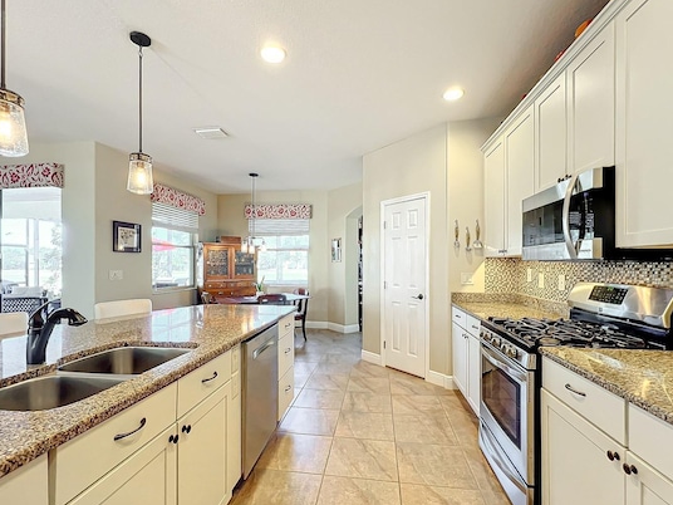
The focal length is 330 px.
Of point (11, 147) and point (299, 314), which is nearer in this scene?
point (11, 147)

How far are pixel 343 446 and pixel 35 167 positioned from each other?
4603mm

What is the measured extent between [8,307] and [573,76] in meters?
6.18

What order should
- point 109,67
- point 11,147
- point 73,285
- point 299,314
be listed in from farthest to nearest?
1. point 299,314
2. point 73,285
3. point 109,67
4. point 11,147

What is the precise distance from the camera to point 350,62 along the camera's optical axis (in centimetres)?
240

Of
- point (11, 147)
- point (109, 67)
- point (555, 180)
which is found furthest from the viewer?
point (109, 67)

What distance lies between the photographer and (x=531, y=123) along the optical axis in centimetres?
232

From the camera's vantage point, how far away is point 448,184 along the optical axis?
341 centimetres

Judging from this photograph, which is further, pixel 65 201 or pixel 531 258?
pixel 65 201

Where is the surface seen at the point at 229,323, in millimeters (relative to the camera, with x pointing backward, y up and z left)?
(-2090, -465, 695)

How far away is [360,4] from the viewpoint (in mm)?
1877

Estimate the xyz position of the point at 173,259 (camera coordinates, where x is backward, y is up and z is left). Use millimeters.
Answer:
(-5597, -139, 2795)

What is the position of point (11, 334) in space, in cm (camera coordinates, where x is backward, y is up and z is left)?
(-196, -51, 199)

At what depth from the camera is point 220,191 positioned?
21.5ft

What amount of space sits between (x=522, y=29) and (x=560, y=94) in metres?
0.49

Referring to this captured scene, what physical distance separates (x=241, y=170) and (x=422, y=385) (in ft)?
13.0

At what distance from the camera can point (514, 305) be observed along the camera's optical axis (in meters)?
3.06

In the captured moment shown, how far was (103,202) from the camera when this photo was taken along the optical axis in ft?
13.0

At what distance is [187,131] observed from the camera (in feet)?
11.9

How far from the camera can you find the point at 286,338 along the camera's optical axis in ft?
8.40

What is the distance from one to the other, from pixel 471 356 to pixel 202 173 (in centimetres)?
469

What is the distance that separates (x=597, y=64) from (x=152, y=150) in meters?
4.38

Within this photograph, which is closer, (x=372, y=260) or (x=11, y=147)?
(x=11, y=147)
